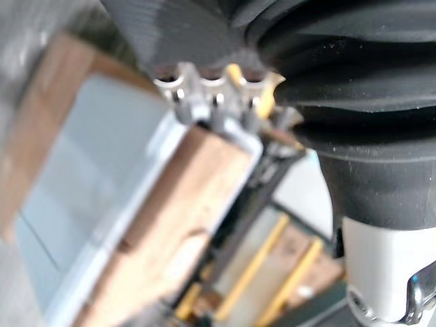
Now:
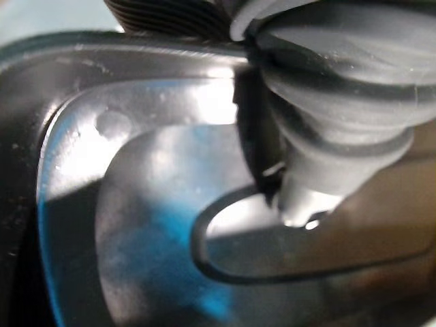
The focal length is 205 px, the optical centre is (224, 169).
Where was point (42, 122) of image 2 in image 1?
out of view
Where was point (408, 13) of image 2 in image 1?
on the gripper
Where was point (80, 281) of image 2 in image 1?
out of view
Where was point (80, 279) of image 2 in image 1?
out of view
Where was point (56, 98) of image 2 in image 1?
out of view
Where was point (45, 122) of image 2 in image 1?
out of view
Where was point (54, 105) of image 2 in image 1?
out of view
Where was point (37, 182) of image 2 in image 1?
out of view
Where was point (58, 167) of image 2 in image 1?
out of view
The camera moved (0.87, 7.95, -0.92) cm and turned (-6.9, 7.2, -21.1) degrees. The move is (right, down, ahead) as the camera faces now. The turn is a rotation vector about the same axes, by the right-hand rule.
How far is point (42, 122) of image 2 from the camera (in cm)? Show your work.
Same point in image 1: out of view, so can't triangulate
Depth ≈ 5.5 cm
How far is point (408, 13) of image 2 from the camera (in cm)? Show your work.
Same point in image 1: it moves with the camera, so can't triangulate
Depth ≈ 3.4 cm
